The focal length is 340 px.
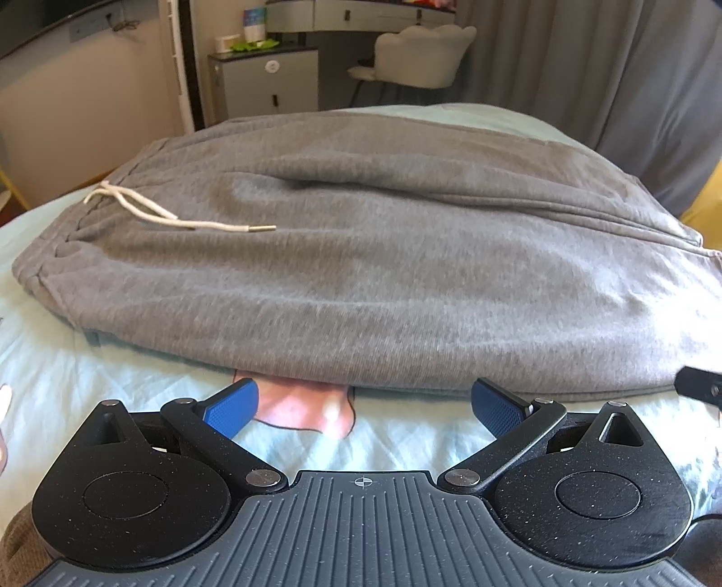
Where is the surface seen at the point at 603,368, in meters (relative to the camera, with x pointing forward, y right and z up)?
(0.199, 0.177, -0.051)

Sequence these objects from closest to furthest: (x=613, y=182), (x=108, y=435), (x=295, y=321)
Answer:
(x=108, y=435) → (x=295, y=321) → (x=613, y=182)

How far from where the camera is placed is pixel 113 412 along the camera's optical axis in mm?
75

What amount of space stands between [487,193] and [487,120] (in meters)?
0.365

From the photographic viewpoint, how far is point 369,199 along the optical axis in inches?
12.65

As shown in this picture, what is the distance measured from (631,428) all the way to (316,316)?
0.180 meters

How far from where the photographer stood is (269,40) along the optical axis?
1.116 metres

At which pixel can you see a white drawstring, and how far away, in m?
(171, 217), 0.271 m

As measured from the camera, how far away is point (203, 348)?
0.195 metres

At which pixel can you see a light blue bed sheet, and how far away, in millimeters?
(135,375), 199 millimeters

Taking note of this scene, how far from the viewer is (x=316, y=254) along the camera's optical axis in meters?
0.264

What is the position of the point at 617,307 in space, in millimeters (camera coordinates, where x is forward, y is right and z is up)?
(259, 246, -8)

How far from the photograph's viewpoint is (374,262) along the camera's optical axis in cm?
26.6

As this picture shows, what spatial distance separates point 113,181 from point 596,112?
1496mm

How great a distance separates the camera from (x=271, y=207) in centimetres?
29.6

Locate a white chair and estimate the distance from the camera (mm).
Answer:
[420,59], 1128 mm

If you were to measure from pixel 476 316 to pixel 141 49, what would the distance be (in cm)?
180.4

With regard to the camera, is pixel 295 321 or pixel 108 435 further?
pixel 295 321

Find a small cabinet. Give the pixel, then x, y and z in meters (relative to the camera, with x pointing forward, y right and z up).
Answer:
[266,81], at (1.114, -0.379, 0.863)

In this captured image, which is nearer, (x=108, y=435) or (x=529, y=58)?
(x=108, y=435)

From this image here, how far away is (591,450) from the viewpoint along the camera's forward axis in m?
0.062
